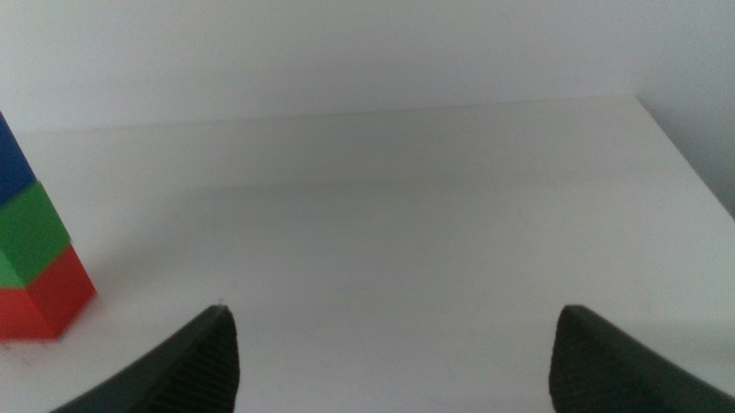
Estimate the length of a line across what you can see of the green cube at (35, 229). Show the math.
Actual size ≈ 6.2 cm
Edge pixels: (35, 184), (35, 278)
Size in pixels = 278 - 184 = 94 px
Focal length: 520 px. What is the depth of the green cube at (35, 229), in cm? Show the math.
Depth = focal length * actual size / size in pixels = 520 * 6.2 / 94 = 34.3 cm
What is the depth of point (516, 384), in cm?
29.0
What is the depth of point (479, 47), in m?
0.580
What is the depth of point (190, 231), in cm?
43.8
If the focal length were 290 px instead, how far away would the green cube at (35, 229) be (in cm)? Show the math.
Depth = focal length * actual size / size in pixels = 290 * 6.2 / 94 = 19.1 cm
